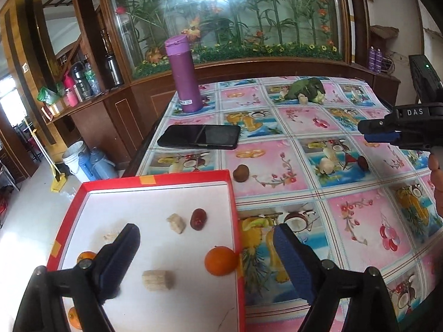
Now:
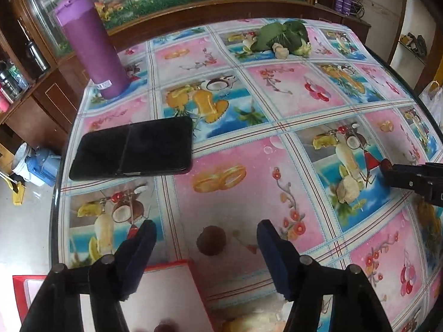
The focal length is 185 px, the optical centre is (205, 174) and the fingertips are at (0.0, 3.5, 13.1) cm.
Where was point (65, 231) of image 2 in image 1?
[145, 167]
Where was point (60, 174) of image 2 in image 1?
[148, 142]
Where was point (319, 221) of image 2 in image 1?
[305, 179]
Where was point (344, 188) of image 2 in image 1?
[323, 166]
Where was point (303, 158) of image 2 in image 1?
[300, 150]
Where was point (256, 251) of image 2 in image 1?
[265, 185]
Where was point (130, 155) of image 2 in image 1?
[203, 136]
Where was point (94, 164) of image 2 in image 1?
[177, 138]
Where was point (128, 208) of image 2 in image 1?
[195, 161]
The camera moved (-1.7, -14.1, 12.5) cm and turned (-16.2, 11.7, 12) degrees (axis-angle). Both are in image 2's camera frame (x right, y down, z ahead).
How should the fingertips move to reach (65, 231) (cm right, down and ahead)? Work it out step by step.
Match in image 1: (145, 167)
Lens distortion: too large to triangulate
Depth ≈ 17.0 cm
Right of the camera ≈ -17.4 cm
Down from the camera ≈ 7.0 cm
From the fingertips = (right, down, depth) - fingertips = (-17.4, 7.0, 17.0) - (0.0, 3.5, 13.1) = (-17.4, 3.5, 3.9) cm
Between the fingers? no
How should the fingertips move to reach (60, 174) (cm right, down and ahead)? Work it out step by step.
Match in image 1: (148, 142)
Lens distortion: noticeable, but triangulation still works here
Corrected for the turn = (148, 142) rotated by (16.2, -11.7, -12) degrees = (83, 98)
Parallax in y = 98 - 174 = -76 px
Pixels from centre = 98 - 174 = -76 px
Depth = (focal length · move down - pixels from centre · move ahead) / parallax = (185 · (-14.1) - (-76) · 12.5) / (-76) = (-2608.5 - (-950)) / (-76) = -1658.5 / (-76) = 21.8 cm
Right of the camera ≈ -22.2 cm
Down from the camera ≈ -0.1 cm
From the fingertips = (right, down, depth) - fingertips = (-22.2, -0.1, 21.8) - (0.0, 3.5, 13.1) = (-22.2, -3.6, 8.7) cm
Between the fingers? no
